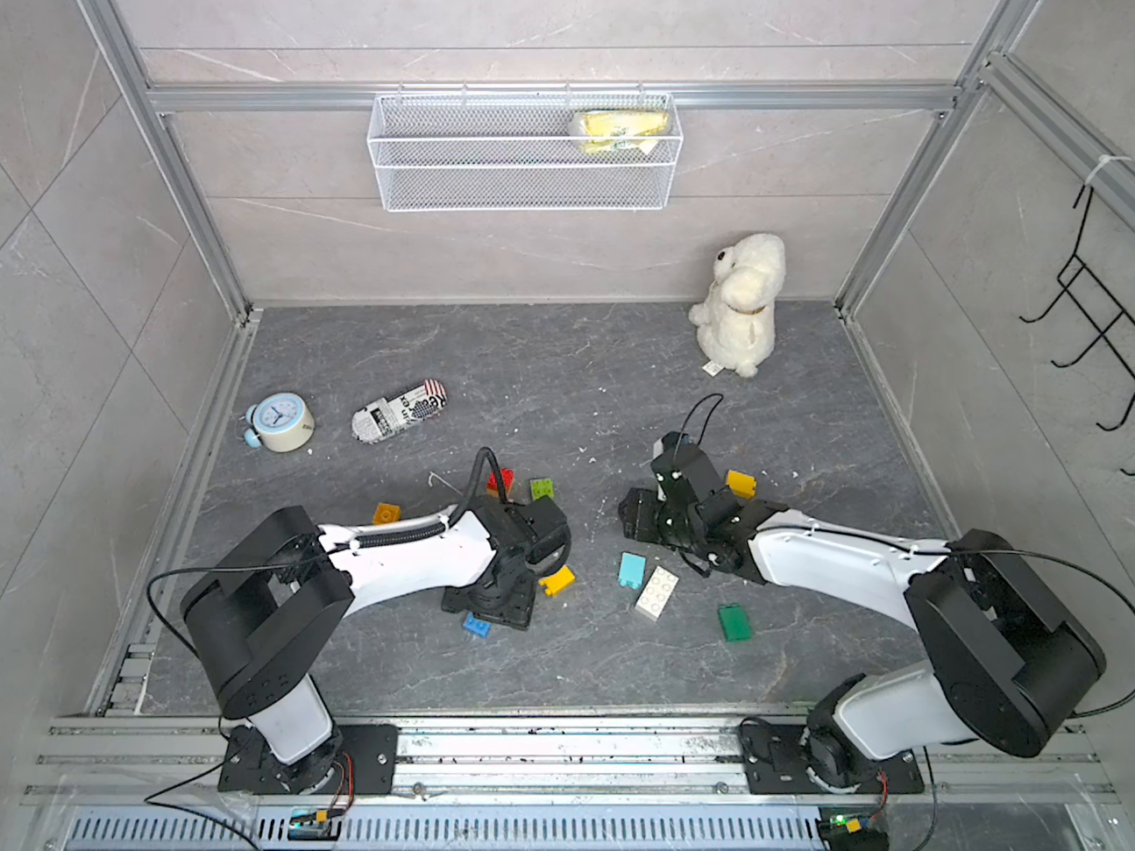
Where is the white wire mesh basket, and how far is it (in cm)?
(569, 151), 91.8 cm
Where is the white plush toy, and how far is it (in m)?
(736, 322), 1.066 m
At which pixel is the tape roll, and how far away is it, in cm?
(282, 423), 101.0 cm
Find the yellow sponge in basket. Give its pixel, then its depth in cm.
(609, 130), 86.4 cm
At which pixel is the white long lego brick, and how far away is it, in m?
(653, 600), 0.855 m
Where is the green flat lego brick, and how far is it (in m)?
(734, 620), 0.844 m
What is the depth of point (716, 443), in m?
1.037
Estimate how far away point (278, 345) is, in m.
1.169
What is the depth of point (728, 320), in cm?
107.2
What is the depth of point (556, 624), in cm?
85.4
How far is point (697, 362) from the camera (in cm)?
114.4
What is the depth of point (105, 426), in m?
0.867
